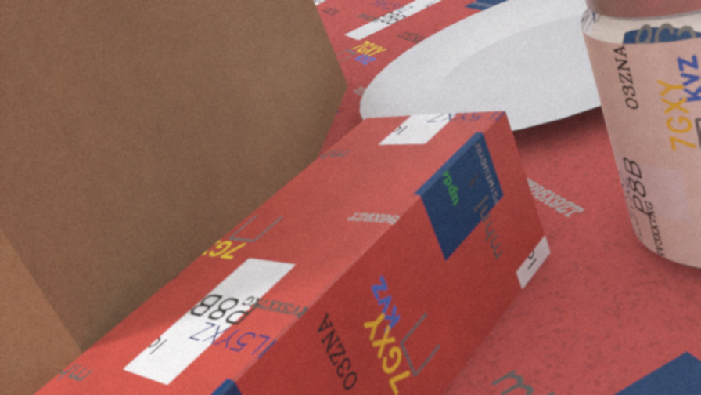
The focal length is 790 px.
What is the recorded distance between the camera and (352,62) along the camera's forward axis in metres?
0.68

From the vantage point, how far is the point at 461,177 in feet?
0.91

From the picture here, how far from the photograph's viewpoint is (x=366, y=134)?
328mm

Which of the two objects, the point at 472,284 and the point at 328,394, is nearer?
the point at 328,394

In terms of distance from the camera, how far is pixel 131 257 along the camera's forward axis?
294 mm

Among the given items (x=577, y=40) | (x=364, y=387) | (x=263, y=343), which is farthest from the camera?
(x=577, y=40)

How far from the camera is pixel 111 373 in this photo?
0.24 meters

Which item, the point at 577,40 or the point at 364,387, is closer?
the point at 364,387

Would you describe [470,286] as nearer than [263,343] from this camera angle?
No

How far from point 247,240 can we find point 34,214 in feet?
0.23

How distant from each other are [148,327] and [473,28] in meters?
0.41

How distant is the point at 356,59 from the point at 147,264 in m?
0.42

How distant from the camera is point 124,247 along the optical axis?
0.29 meters

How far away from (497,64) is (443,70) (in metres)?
0.04

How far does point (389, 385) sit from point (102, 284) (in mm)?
105

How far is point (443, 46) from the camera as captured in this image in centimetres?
58.4

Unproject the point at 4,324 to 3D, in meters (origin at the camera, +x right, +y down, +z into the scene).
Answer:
(-0.111, 0.041, 0.255)

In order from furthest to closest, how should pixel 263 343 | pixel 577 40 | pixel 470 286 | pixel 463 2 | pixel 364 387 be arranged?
1. pixel 463 2
2. pixel 577 40
3. pixel 470 286
4. pixel 364 387
5. pixel 263 343

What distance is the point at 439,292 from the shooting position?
272 mm

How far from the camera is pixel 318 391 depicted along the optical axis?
0.760 ft

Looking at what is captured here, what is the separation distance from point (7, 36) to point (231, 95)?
0.531ft

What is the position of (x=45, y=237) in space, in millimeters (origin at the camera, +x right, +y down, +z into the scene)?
(-97, 13, 253)

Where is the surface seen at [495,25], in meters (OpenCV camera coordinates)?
(0.107, -0.127, 0.586)
